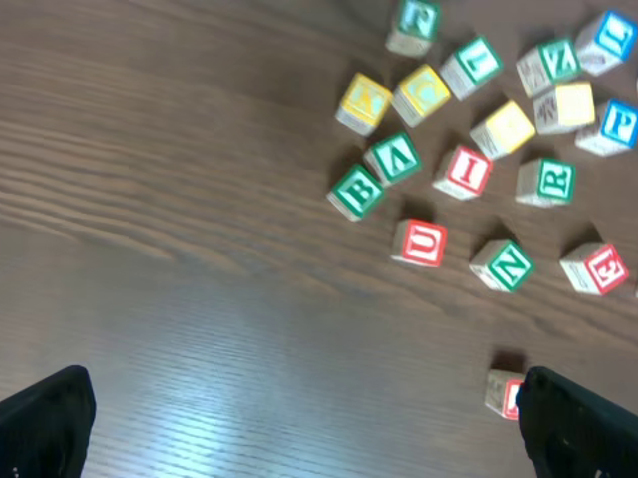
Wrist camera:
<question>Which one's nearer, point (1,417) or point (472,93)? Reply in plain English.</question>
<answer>Point (1,417).</answer>
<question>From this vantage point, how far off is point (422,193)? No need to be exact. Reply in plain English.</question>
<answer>361 millimetres.</answer>
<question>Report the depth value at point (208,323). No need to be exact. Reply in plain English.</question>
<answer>338 millimetres from the camera.</answer>
